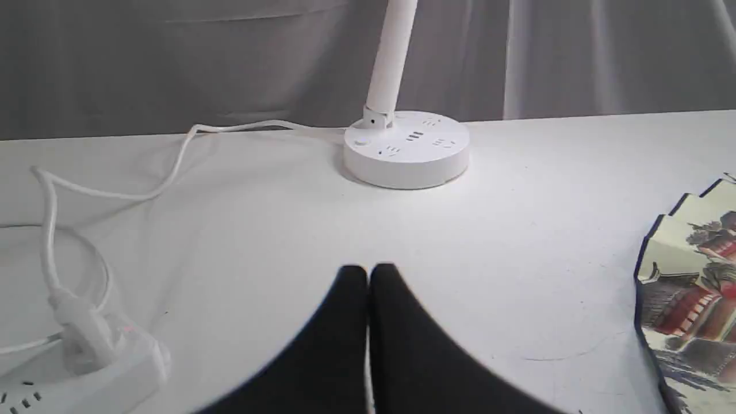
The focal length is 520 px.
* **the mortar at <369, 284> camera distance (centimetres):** not found
* **white power strip position in the image:** <75, 368>
* **distance camera to pixel <255, 105> (centimetres):** 147.6
